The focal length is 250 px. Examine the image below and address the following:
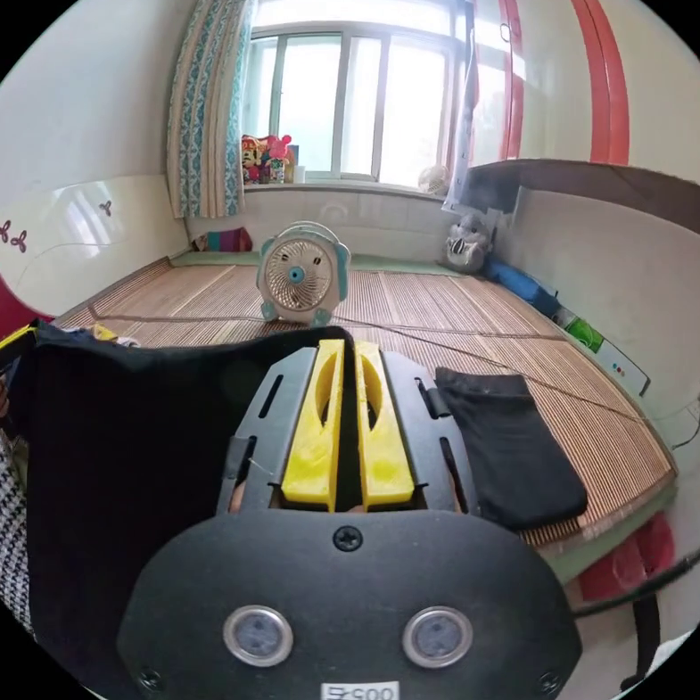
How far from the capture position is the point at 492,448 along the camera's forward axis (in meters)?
0.491

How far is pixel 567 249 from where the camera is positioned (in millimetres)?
1239

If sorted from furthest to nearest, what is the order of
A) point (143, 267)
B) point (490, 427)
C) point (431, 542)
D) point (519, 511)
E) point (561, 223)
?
1. point (143, 267)
2. point (561, 223)
3. point (490, 427)
4. point (519, 511)
5. point (431, 542)

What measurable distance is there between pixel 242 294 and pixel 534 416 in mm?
1402

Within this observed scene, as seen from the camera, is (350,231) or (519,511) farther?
(350,231)

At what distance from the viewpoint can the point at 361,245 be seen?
216.6 centimetres

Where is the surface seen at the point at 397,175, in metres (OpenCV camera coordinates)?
(0.460, -1.744, 2.110)

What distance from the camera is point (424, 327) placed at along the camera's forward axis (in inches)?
41.62

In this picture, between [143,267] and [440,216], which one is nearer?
[143,267]

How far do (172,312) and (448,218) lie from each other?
7.428ft

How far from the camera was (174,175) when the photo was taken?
5.117 ft

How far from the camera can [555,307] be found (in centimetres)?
135.2

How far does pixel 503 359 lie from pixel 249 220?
2.267 m

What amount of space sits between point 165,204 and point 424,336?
2.368 metres

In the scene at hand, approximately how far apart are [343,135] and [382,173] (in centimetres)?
54.9

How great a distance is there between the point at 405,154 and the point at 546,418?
2.547 m

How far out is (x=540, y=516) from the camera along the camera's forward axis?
34.1 cm

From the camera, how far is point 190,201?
1.755 m

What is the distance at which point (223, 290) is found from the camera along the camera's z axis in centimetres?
133.9

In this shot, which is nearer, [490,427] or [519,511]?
[519,511]

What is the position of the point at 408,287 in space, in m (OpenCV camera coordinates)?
(0.366, -0.391, 1.503)

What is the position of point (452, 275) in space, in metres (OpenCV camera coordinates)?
(0.797, -0.578, 1.797)

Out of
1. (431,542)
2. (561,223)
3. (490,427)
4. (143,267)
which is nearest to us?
(431,542)
